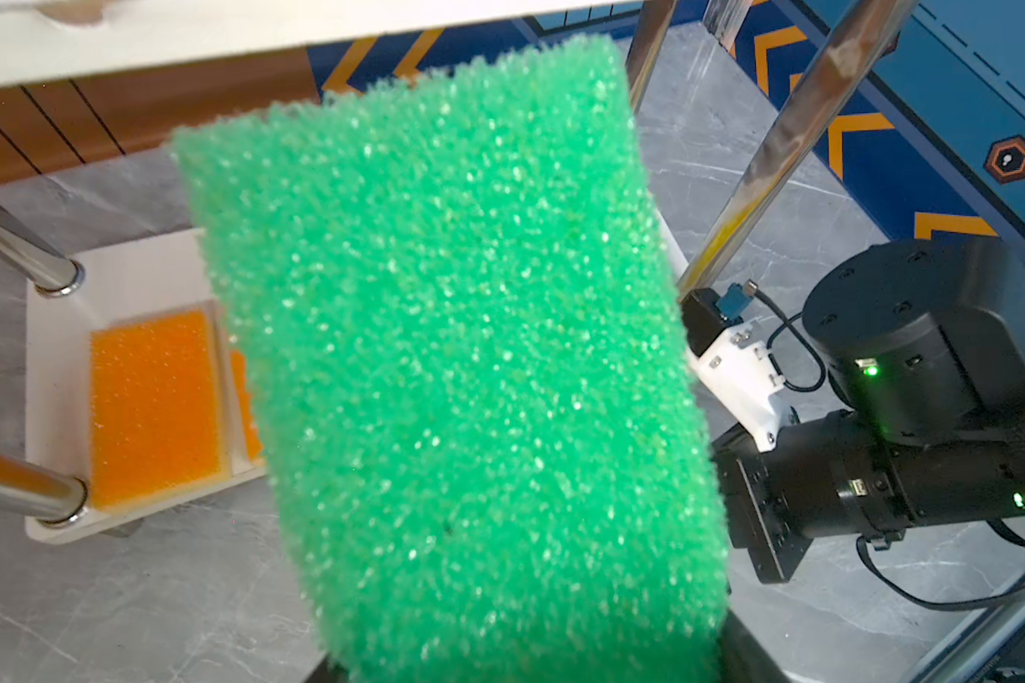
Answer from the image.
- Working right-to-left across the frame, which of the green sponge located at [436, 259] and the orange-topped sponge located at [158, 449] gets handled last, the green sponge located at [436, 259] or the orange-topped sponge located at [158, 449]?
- the orange-topped sponge
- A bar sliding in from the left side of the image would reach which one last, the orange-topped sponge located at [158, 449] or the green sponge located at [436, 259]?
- the green sponge
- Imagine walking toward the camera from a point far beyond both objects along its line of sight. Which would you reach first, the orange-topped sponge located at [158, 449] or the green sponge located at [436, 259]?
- the orange-topped sponge
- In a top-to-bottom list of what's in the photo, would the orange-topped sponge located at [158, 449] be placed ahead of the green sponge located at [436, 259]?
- no
